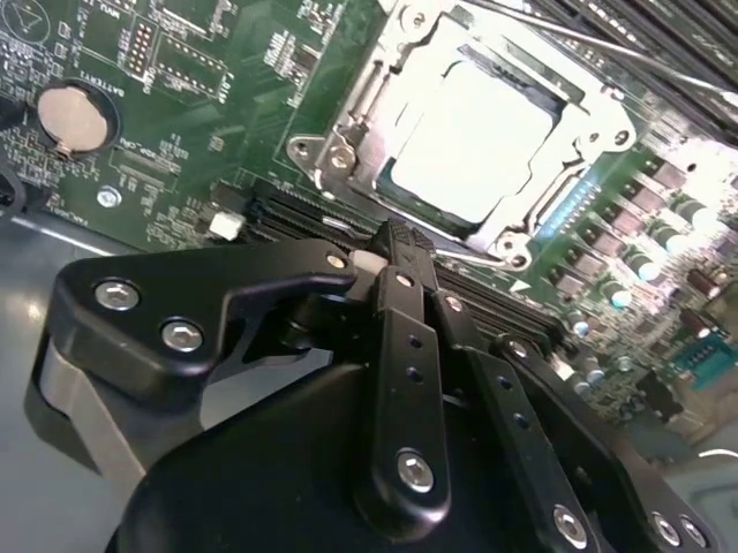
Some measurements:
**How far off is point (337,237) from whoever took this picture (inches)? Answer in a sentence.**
In camera coordinates, point (337,237) has a depth of 6.7 inches.

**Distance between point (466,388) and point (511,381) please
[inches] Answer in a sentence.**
The actual distance between point (466,388) and point (511,381) is close to 0.4 inches.

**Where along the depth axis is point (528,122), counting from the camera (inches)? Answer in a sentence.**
Relative to the camera, point (528,122) sits at a depth of 5.7 inches.

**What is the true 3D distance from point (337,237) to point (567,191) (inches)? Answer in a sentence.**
Point (337,237) and point (567,191) are 3.3 inches apart.

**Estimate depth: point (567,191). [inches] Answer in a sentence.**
Point (567,191) is at a depth of 6.3 inches.

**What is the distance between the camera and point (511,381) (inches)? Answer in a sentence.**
The camera's distance to point (511,381) comes out to 3.8 inches.

